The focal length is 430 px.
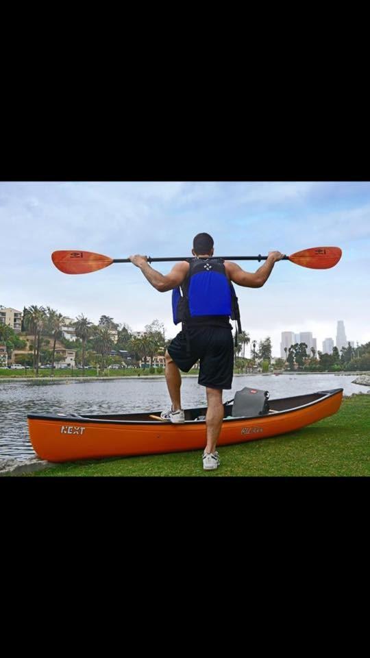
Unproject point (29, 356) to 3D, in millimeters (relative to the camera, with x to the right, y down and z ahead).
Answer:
(-914, 163, 2531)

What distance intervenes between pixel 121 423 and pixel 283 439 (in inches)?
36.7

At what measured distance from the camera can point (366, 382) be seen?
292 centimetres

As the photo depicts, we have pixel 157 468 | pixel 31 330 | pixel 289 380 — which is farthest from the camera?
pixel 289 380

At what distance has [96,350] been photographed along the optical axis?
2.71m

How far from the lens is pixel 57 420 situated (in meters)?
2.05

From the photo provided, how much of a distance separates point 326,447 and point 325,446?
0.01 m

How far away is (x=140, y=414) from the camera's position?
254 centimetres

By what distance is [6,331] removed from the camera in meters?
2.34

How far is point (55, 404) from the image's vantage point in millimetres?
2504

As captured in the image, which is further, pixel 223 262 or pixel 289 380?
pixel 289 380

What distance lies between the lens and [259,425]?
2.42 metres

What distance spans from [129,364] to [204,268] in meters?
0.92

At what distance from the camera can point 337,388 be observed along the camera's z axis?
2.76m

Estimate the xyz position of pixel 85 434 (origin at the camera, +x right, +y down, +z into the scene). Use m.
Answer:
(-0.48, 0.51, 2.09)

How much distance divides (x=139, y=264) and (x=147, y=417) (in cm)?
98

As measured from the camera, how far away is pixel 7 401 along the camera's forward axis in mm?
2357

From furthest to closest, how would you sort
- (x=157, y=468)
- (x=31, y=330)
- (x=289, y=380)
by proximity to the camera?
(x=289, y=380) > (x=31, y=330) > (x=157, y=468)

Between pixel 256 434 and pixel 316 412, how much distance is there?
18.2 inches

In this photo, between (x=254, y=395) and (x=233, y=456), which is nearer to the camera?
(x=233, y=456)

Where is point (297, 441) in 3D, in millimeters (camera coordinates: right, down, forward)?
(624, 620, 2389)

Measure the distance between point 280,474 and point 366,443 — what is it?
632 millimetres

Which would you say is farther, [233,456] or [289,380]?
[289,380]
